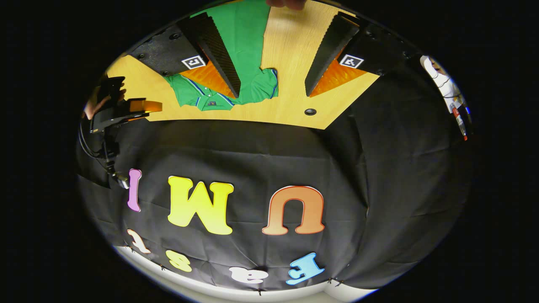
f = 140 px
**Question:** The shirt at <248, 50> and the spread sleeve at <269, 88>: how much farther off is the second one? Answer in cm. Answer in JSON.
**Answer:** {"value_cm": 16.6}

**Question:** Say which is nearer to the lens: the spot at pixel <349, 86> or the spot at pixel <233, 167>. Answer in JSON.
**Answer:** {"value": "spot at pixel <349, 86>"}

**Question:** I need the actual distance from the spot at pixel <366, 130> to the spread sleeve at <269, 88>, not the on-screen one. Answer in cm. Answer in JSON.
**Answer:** {"value_cm": 56.2}

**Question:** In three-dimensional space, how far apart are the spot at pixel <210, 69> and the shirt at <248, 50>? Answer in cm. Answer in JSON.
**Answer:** {"value_cm": 26.3}

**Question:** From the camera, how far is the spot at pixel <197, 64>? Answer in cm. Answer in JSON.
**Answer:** {"value_cm": 6.6}

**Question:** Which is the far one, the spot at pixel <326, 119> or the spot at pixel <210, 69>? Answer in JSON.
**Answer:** {"value": "spot at pixel <326, 119>"}

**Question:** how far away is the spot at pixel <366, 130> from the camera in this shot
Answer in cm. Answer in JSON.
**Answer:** {"value_cm": 58.1}

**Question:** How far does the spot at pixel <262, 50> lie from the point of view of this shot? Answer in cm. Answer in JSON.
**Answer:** {"value_cm": 24.9}

